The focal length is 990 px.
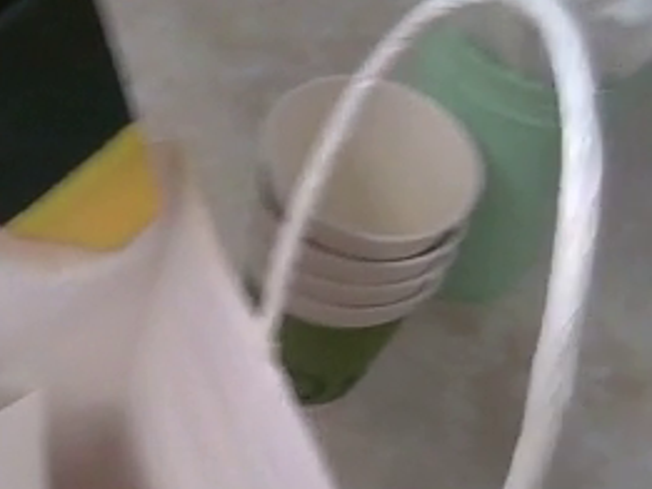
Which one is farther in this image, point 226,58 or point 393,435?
point 226,58

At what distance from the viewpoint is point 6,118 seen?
0.189 metres

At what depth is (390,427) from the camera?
503 mm

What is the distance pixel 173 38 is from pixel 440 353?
0.276 meters

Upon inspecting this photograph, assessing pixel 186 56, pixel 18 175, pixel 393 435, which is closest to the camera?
pixel 18 175

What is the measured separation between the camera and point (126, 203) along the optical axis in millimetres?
216

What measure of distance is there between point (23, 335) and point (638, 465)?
385 millimetres

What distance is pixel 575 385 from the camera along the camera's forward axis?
0.546 meters

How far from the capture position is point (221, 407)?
227mm

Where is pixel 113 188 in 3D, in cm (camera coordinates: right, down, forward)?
(-4.5, -1.2, 21.0)

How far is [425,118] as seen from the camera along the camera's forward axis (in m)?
0.424

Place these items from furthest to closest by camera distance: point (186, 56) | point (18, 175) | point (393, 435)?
point (186, 56) > point (393, 435) > point (18, 175)

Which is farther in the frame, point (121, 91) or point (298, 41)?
point (298, 41)

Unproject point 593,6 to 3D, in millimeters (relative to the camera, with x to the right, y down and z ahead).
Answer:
(103, -91, 402)

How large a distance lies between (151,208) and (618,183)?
0.491 meters

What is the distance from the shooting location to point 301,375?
47.5 cm

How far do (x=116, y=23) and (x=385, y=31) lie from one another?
18.5cm

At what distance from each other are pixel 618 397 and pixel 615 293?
0.076 m

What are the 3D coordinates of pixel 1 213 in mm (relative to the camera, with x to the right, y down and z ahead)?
(-66, -6, 199)

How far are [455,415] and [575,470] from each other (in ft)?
0.224

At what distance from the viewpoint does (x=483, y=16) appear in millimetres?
444

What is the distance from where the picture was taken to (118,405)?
0.902 ft
